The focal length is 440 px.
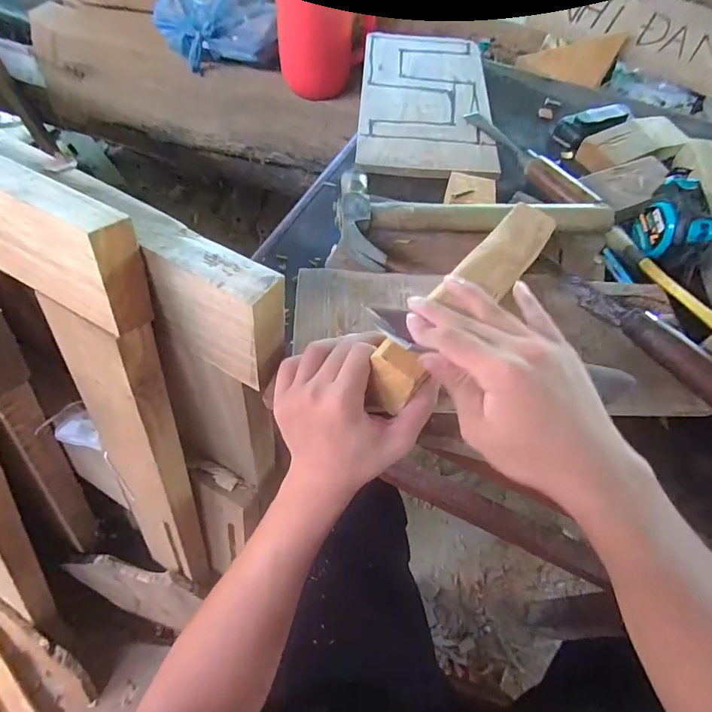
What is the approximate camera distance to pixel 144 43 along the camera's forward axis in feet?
3.835

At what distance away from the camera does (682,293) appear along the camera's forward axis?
15.36 inches

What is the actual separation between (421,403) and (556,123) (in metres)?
0.493

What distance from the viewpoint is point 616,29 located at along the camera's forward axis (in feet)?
2.324

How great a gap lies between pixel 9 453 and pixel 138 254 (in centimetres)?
40.9

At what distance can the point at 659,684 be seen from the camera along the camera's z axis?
27.2 cm

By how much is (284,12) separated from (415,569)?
3.766 feet

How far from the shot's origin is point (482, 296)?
297mm

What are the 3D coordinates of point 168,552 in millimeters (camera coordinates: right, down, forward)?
(-279, 294, 650)

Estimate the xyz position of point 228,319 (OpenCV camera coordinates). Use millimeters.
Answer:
(-93, -27, 319)

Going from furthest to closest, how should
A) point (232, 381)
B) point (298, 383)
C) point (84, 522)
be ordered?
point (84, 522) → point (232, 381) → point (298, 383)

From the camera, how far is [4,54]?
1.159m

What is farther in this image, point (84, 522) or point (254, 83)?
point (254, 83)

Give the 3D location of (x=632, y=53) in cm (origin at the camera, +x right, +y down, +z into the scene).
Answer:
(44.5, -48.7, 70.1)

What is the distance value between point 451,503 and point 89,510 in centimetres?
57.6

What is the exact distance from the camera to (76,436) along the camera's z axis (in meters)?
0.539

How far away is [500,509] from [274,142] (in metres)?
0.894

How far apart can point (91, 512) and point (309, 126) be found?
2.816 feet

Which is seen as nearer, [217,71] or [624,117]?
[624,117]

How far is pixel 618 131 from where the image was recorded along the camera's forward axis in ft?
1.786

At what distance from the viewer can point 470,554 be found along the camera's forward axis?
3.181 feet

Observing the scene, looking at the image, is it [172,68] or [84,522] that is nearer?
[84,522]

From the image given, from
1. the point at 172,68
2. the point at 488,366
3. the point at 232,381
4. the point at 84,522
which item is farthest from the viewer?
the point at 172,68
